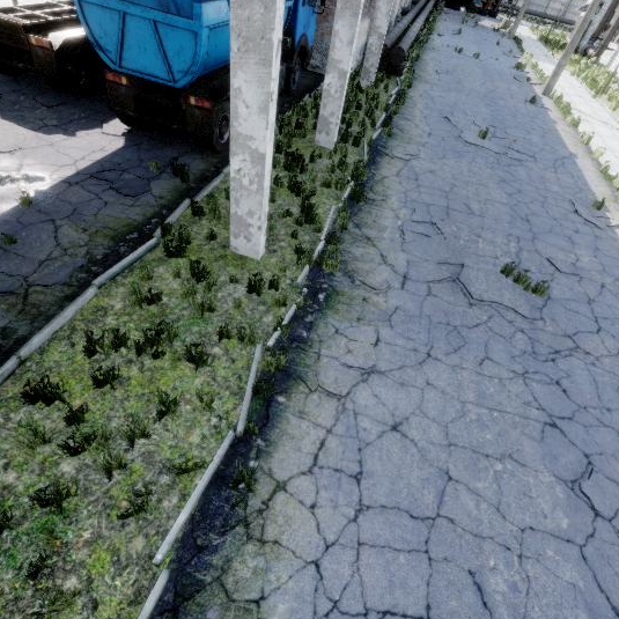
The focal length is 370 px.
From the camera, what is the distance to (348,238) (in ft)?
27.1

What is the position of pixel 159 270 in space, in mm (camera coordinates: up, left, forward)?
(698, 2664, 6664)

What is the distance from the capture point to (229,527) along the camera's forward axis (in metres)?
4.09

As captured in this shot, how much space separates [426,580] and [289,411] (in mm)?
2468

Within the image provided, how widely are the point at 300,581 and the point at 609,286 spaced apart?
925 cm

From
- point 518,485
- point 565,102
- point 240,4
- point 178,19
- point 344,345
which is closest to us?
point 240,4

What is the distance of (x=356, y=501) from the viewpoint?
4.46 meters

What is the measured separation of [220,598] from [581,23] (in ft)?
92.8

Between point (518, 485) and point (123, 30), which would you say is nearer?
point (518, 485)

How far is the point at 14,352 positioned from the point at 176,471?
288 cm

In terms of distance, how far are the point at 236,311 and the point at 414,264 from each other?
13.2 feet

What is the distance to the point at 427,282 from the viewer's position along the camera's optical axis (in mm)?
7597

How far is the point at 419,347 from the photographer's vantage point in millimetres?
6326

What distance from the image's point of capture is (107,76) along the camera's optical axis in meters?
9.01

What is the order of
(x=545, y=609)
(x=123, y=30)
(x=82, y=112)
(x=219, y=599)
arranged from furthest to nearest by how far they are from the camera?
(x=82, y=112), (x=123, y=30), (x=545, y=609), (x=219, y=599)

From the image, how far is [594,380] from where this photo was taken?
6420 millimetres

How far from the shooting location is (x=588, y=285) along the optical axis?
333 inches

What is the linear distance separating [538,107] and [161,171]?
20.5 meters

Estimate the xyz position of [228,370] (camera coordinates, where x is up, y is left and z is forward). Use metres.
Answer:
(-0.90, 1.18, 5.45)

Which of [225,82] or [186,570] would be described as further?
[225,82]

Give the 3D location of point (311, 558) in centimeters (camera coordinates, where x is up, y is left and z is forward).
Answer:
(-269, -3, 400)

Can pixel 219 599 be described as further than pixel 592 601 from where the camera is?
No

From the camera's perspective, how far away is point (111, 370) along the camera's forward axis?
4.92 meters
